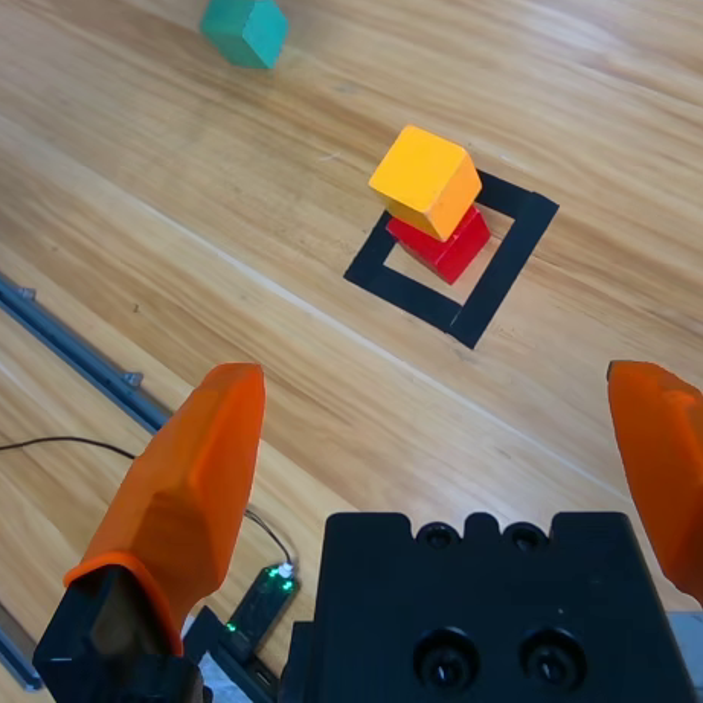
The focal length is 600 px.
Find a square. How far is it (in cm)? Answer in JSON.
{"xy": [465, 321], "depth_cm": 36.6}
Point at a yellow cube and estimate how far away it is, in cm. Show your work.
Pixel: (429, 183)
Edges: (386, 154), (467, 208)
Span in pixels = √((467 − 386)² + (208 − 154)²) = 97 px
True span ≈ 5.1 cm
Distance from the camera = focal length × true span ÷ span in pixels = 600 × 5.1 ÷ 97 = 31.5 cm
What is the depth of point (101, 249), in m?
0.464
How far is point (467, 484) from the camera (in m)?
0.347
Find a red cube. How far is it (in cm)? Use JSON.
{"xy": [449, 256], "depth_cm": 34.3}
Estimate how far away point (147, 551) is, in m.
0.090
